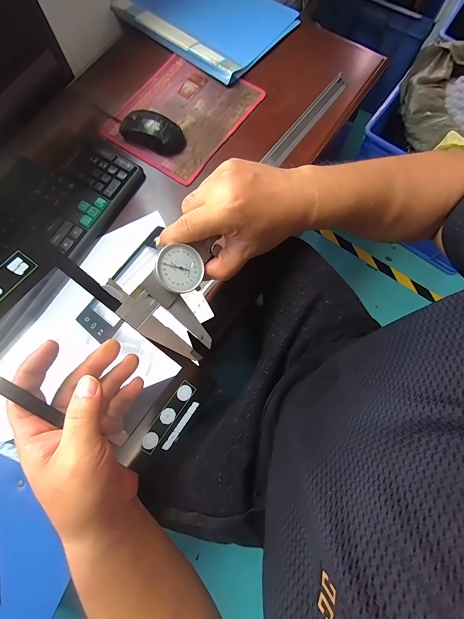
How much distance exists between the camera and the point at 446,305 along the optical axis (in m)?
0.27

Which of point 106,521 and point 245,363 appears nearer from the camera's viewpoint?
point 106,521

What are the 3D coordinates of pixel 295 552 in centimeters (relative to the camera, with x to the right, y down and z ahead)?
(5.7, 21.7, 26.9)

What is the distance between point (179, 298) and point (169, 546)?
0.741 ft

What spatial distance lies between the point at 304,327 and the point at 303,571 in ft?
1.21

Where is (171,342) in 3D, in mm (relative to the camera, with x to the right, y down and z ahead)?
(-53, 29, 264)

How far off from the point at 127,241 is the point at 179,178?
14.6 centimetres

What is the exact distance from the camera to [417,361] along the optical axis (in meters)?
0.28

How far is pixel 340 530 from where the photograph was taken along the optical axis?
0.24 metres

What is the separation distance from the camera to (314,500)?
27.2cm

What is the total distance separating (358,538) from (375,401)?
0.12 m

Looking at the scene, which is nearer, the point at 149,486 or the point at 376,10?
the point at 149,486

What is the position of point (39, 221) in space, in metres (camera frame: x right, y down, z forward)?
(-0.306, -0.140, 0.478)

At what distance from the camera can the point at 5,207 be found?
0.48m

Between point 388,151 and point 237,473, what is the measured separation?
0.97 metres

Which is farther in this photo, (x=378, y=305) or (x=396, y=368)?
(x=378, y=305)

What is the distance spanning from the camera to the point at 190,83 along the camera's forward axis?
581 millimetres

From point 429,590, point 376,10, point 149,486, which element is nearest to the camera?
point 429,590

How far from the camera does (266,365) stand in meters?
0.55

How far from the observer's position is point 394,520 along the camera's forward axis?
0.694ft

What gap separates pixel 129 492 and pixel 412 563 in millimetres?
200

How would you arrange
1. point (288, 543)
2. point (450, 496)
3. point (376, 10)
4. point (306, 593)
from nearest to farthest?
1. point (450, 496)
2. point (306, 593)
3. point (288, 543)
4. point (376, 10)

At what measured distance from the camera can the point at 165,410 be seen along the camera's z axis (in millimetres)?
268
